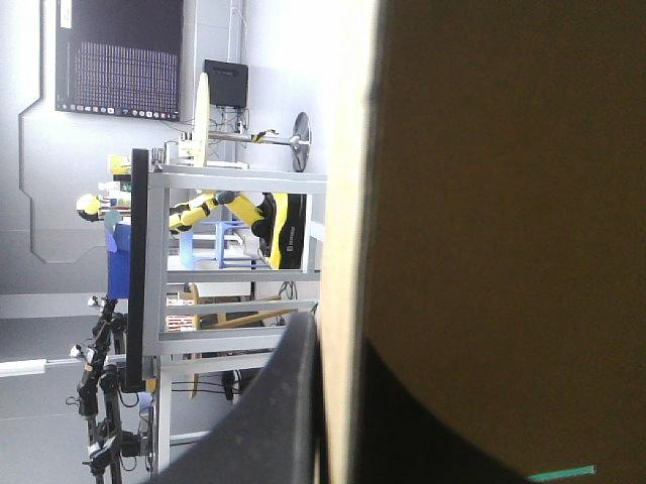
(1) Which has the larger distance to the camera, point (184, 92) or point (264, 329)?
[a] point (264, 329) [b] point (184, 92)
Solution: b
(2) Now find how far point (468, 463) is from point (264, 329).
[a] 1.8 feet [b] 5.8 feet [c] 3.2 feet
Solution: b
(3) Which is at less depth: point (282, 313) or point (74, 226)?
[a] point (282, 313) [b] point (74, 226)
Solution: a
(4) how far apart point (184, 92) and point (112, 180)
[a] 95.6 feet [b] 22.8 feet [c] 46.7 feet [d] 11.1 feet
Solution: d
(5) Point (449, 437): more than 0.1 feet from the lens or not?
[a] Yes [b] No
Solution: a
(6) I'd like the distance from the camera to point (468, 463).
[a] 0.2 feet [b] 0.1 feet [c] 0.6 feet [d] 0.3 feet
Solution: a
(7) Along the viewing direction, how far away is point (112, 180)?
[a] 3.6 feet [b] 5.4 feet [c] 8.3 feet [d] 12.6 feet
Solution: c
